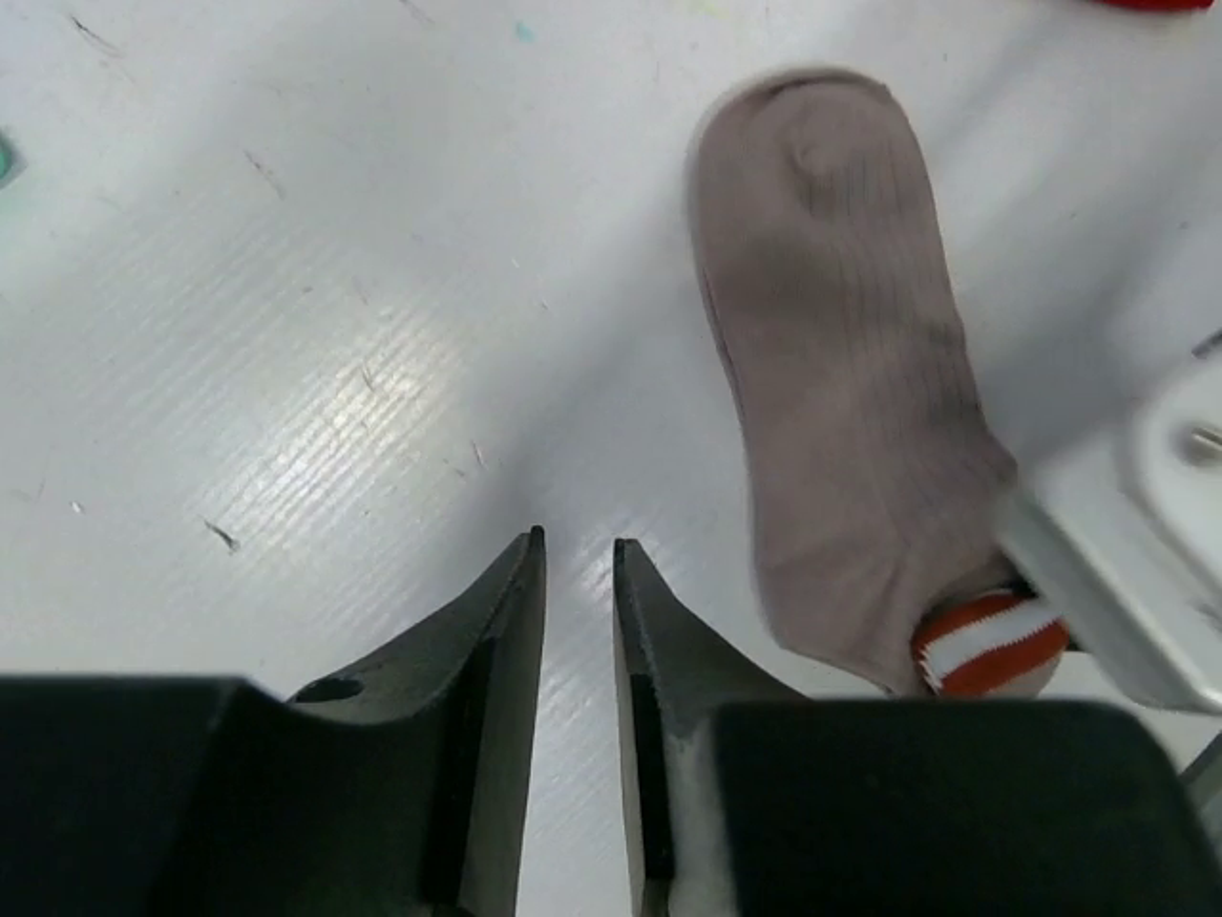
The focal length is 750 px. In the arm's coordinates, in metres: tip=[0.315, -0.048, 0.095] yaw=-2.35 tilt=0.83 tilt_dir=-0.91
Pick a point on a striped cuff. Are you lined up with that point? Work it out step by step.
Striped cuff: pixel (982, 648)
Where the gripper would land if it went straight down: (553, 502)
Offset right in the image ~ 0.137 m
Offset up in the image ~ -0.046 m
Image right, in the arm's axes = (cos(yaw), sin(yaw)) = (cos(-2.35), sin(-2.35)) = (-0.703, -0.711)
Image up, in the arm's axes = (-sin(yaw), cos(yaw)) = (0.711, -0.703)
Move = offset right * image right + offset up * image up = 0.137 * (-0.703, -0.711) + (-0.046) * (0.711, -0.703) = (-0.129, -0.065) m
Goal = tip + move = (0.315, -0.048) + (-0.129, -0.065) = (0.186, -0.113) m
Distance to move = sqrt((-0.129)**2 + (-0.065)**2) = 0.144 m
Lined up (within 0.02 m)? 0.144 >= 0.02, so no
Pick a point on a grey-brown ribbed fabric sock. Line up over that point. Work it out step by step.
Grey-brown ribbed fabric sock: pixel (881, 469)
Where the gripper would land if it went straight down: (553, 502)
Offset right in the image ~ 0.112 m
Offset up in the image ~ 0.011 m
Image right, in the arm's axes = (cos(yaw), sin(yaw)) = (cos(-2.35), sin(-2.35)) = (-0.703, -0.711)
Image up, in the arm's axes = (-sin(yaw), cos(yaw)) = (0.711, -0.703)
Move = offset right * image right + offset up * image up = 0.112 * (-0.703, -0.711) + 0.011 * (0.711, -0.703) = (-0.071, -0.087) m
Goal = tip + move = (0.315, -0.048) + (-0.071, -0.087) = (0.244, -0.135) m
Distance to move = sqrt((-0.071)**2 + (-0.087)**2) = 0.112 m
Lined up before moving (within 0.02 m)? 0.112 >= 0.02, so no
